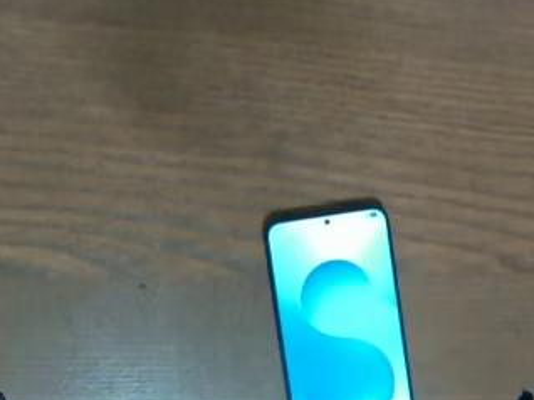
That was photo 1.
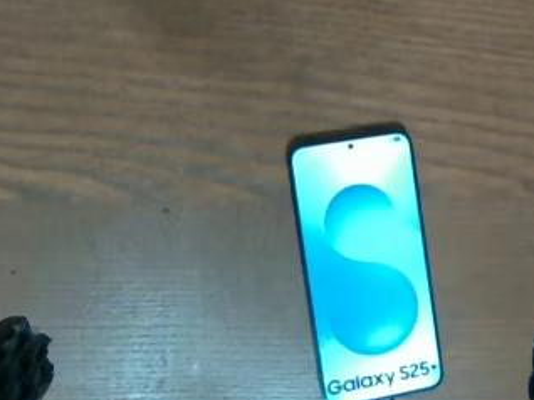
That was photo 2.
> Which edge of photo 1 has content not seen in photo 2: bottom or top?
Top
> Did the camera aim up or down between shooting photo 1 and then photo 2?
Down
